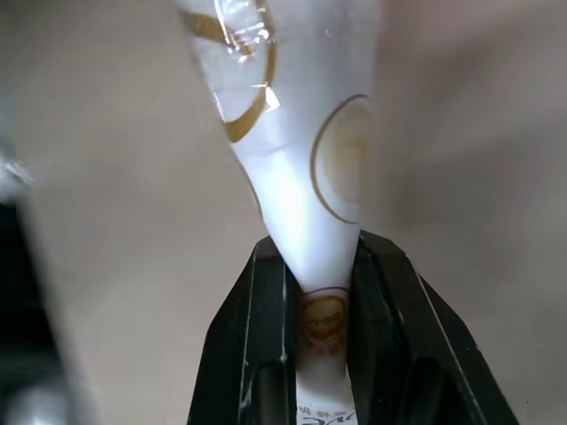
Query: Depth to the tube at pixel <306, 153>, please. Round it.
Result: approximately 6 centimeters
Query: how far away is the point at <335, 384> from the camera in this shot
Round it.
Result: approximately 8 centimeters
Query: how far is the tube at pixel <306, 153> from the point at <430, 320> in real life
Round it.
Result: approximately 3 centimeters
Query: distance from camera to the point at <369, 265>? Round it.
Result: approximately 7 centimeters
Query: Say the depth of the point at <317, 207>. Round it.
Result: approximately 6 centimeters
Query: The point at <347, 169> and the point at <348, 416>: which is further from the camera?
Result: the point at <348, 416>
